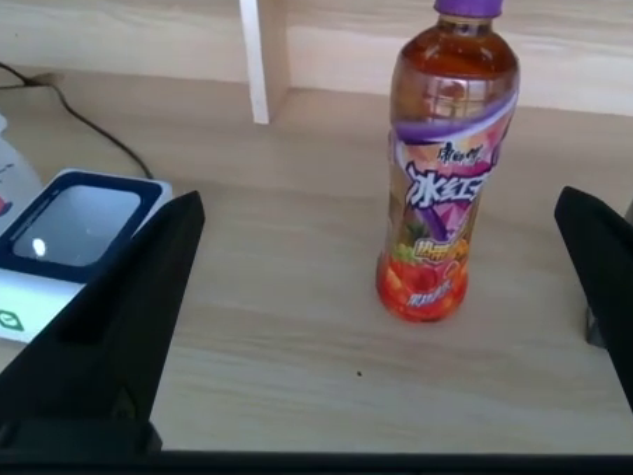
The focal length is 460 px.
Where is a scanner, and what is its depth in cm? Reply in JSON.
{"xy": [63, 251], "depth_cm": 28.6}
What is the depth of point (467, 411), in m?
0.273
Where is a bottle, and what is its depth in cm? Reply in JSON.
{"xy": [447, 153], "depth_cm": 21.5}
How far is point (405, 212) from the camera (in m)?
0.257
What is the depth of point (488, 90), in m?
0.195
